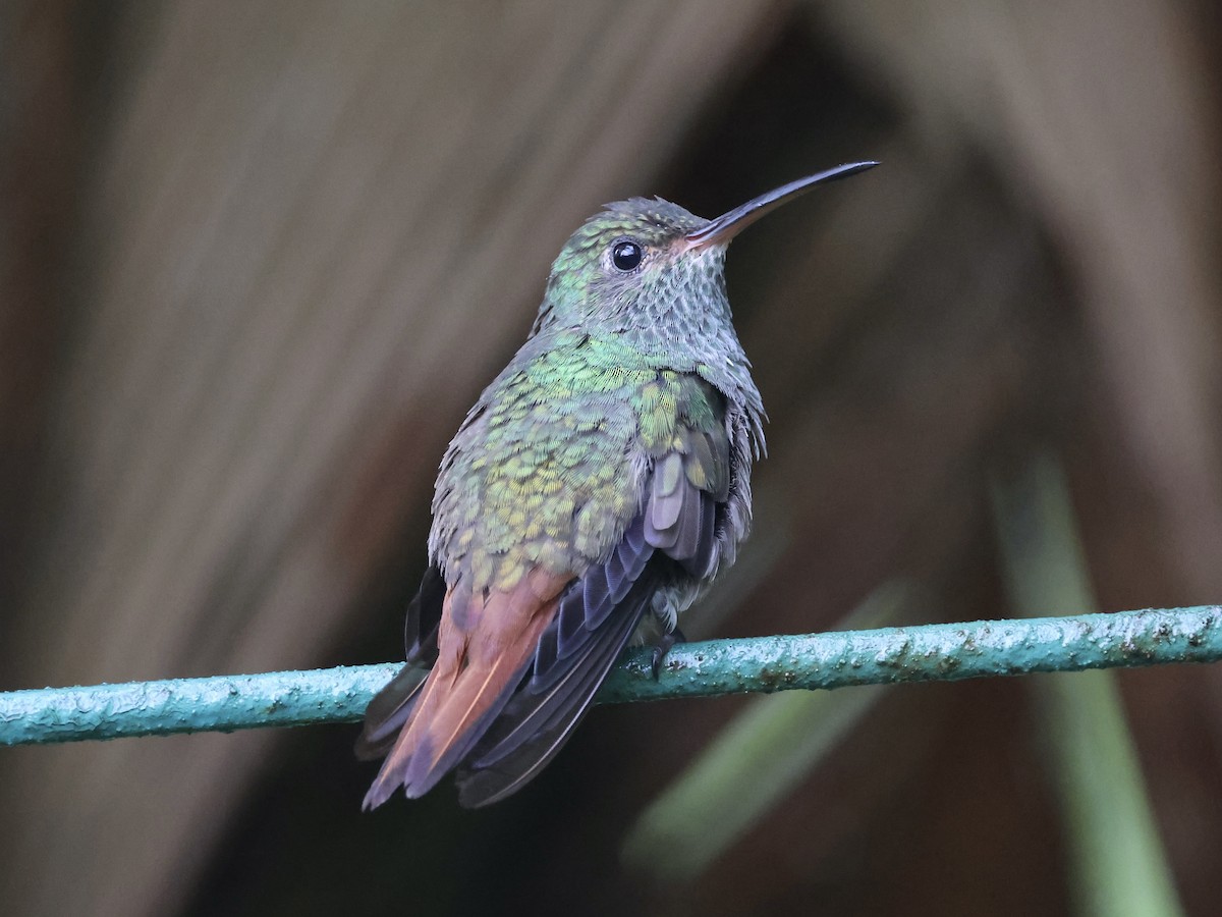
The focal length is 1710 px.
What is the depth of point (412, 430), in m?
0.205
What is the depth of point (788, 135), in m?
0.225
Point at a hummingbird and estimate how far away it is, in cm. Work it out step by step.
Location: (576, 499)
Edges: (421, 793), (782, 185)
Apparent size = √((782 - 421)² + (793 - 185)²) = 707 px
True size ≈ 7.5 cm
Distance = focal length × true size / apparent size = 1710 × 7.5 / 707 = 18.1 cm
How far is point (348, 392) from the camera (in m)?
0.207
